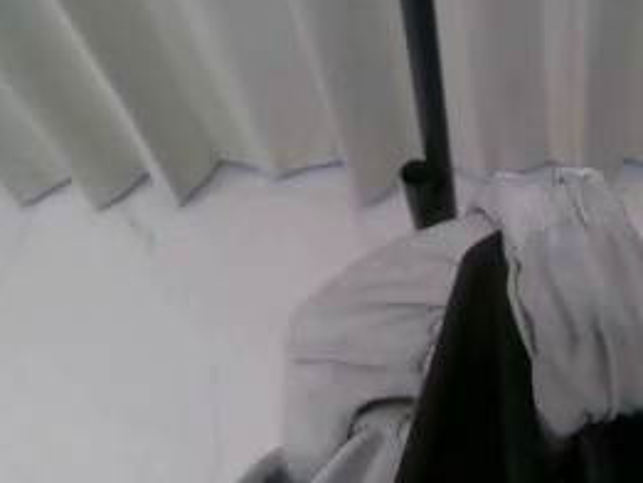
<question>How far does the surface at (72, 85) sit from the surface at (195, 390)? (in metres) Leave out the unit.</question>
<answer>0.58</answer>
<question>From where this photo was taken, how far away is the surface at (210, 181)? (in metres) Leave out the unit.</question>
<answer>1.66</answer>
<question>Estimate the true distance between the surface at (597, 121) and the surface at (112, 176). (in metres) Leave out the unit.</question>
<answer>0.94</answer>
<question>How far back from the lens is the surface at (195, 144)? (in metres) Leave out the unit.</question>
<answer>1.61</answer>
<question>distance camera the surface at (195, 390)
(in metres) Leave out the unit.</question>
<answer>1.39</answer>
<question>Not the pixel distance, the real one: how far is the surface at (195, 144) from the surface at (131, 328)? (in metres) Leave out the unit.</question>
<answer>0.37</answer>
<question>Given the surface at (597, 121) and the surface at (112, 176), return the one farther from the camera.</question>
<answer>surface at (112, 176)</answer>
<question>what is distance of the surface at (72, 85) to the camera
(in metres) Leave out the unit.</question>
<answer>1.50</answer>
